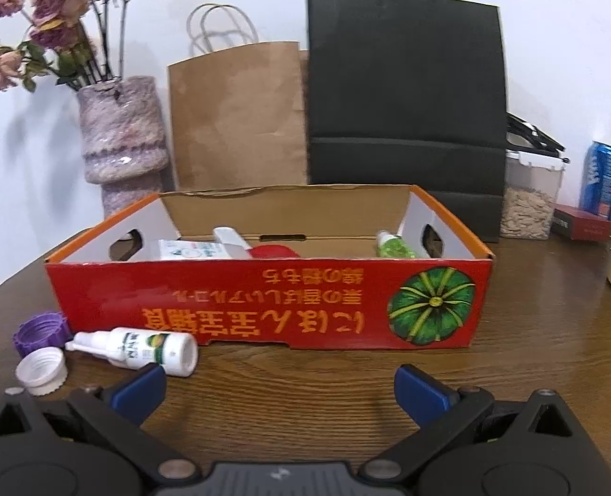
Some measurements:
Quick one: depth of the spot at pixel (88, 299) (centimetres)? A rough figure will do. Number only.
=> 23
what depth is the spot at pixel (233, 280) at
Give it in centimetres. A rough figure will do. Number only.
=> 22
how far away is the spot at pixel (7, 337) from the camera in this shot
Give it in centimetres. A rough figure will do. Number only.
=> 24
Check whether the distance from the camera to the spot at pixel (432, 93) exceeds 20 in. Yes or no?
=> No
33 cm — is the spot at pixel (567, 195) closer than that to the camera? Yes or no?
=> No
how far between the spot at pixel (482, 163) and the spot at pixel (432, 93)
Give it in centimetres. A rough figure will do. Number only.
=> 11
